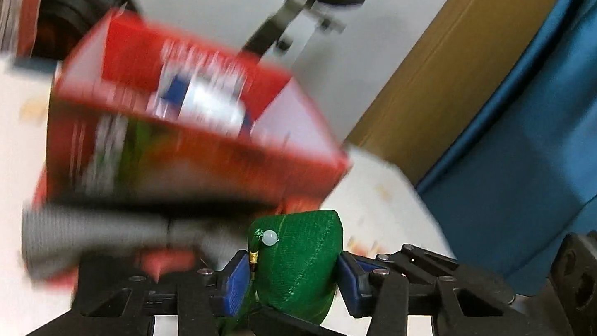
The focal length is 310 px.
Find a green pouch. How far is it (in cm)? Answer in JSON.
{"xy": [297, 270], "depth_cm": 12.9}
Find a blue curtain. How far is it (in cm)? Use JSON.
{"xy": [546, 113], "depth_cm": 43.6}
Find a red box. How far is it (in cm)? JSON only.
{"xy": [198, 105], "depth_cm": 38.6}
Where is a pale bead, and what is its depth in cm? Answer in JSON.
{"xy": [269, 238], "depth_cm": 13.7}
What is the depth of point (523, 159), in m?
0.485
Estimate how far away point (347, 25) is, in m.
0.936
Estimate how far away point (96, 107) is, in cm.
19.2
